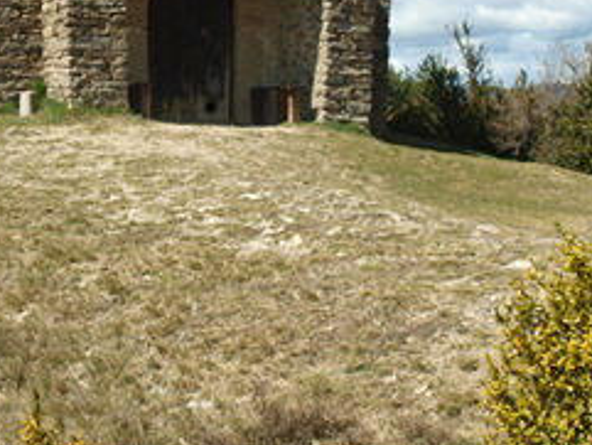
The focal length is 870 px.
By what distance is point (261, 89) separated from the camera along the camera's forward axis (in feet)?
48.6

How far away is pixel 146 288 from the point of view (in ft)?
22.3

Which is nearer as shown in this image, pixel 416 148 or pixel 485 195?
pixel 485 195

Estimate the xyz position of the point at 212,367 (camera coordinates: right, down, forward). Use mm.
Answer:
(-542, 904, 5671)

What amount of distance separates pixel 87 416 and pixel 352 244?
303 cm

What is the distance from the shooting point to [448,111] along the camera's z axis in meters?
19.8

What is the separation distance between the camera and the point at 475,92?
20349 mm

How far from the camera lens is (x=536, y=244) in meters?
7.77

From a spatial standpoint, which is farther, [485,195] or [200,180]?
[485,195]

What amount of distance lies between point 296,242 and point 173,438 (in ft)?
9.49

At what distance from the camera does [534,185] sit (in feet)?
42.0

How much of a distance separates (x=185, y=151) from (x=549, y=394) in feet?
25.7

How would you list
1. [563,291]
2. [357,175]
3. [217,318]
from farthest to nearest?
[357,175]
[217,318]
[563,291]

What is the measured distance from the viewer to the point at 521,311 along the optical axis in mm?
3613

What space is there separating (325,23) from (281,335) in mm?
8524

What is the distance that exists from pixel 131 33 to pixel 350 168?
15.7ft

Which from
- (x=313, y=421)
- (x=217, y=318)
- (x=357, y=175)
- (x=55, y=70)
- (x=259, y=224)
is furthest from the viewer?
(x=55, y=70)

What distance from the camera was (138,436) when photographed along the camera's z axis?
5016mm

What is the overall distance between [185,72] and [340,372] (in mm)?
10299

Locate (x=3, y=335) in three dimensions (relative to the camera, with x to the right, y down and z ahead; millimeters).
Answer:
(-2105, 811, 6227)

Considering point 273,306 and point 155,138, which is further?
point 155,138

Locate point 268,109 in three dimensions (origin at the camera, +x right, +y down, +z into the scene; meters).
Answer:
(-0.47, -1.93, 14.75)

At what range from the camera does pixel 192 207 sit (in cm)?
855
